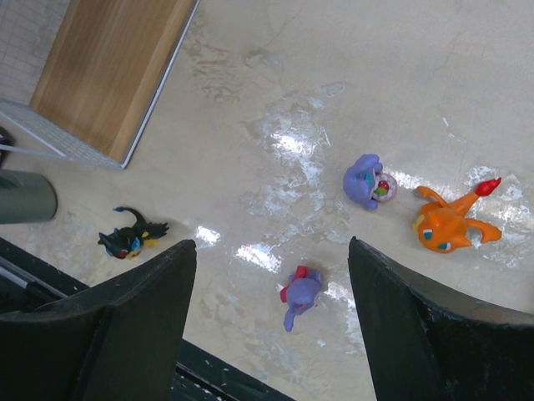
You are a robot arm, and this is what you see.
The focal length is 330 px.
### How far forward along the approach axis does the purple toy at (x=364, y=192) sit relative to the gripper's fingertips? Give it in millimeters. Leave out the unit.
90

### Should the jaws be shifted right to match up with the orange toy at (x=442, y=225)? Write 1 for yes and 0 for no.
1

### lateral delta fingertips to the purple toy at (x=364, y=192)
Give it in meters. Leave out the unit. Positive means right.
0.07

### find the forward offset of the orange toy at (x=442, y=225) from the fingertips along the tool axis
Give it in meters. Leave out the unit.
0.07

